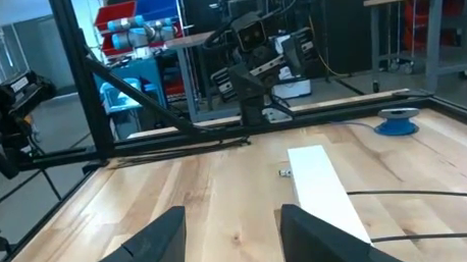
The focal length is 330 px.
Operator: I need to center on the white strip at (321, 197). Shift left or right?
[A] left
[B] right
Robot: B
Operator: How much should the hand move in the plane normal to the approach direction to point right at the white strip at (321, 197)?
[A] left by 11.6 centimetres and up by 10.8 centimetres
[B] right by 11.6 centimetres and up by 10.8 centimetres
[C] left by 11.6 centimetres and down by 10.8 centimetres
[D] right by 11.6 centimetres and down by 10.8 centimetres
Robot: D
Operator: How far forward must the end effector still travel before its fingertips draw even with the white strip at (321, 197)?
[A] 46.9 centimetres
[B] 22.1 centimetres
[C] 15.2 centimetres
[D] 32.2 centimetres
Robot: B
